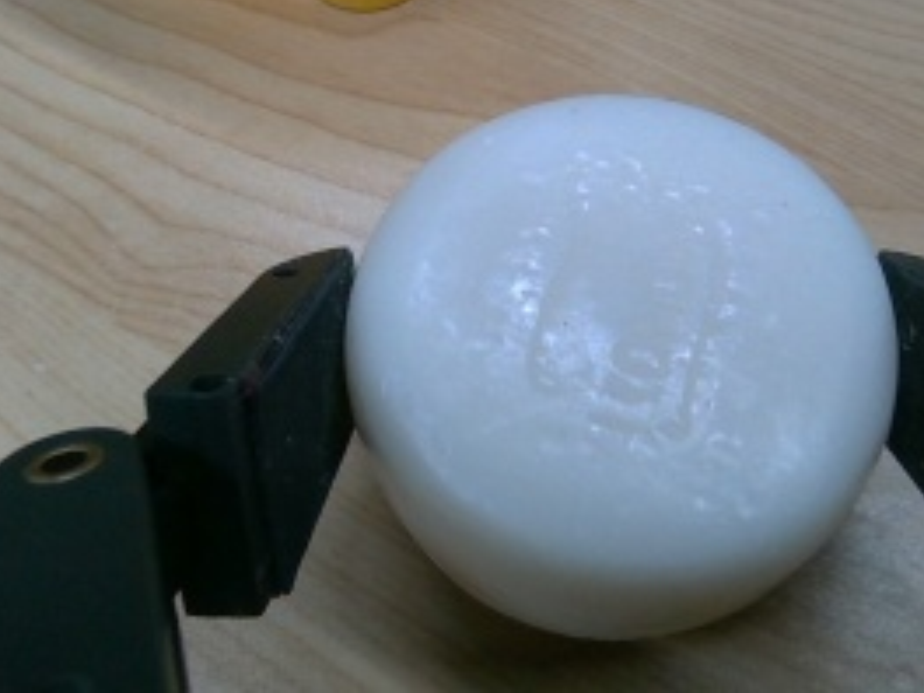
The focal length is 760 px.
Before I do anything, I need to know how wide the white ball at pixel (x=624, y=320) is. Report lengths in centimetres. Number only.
5.6

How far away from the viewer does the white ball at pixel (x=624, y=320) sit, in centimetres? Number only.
7.4

